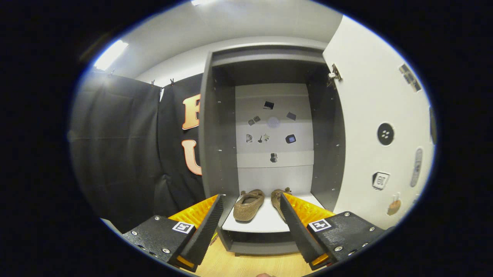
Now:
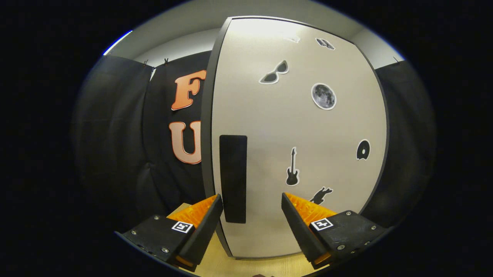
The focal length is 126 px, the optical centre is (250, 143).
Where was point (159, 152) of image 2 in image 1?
[174, 166]
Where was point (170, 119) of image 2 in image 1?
[182, 137]
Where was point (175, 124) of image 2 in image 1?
[186, 142]
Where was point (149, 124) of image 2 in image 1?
[164, 141]
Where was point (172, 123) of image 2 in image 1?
[184, 141]
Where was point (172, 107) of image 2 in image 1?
[183, 127]
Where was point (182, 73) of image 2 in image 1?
[189, 94]
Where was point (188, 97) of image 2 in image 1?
[196, 118]
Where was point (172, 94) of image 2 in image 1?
[181, 114]
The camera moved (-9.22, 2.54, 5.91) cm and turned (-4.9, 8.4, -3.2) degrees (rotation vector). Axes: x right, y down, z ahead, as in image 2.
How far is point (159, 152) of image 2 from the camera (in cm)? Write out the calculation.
Same point in image 1: (174, 166)
Lens distortion: too large to triangulate
Depth ~ 66.6 cm
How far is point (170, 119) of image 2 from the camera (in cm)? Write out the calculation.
Same point in image 1: (182, 137)
Lens distortion: too large to triangulate
Depth ~ 65.5 cm
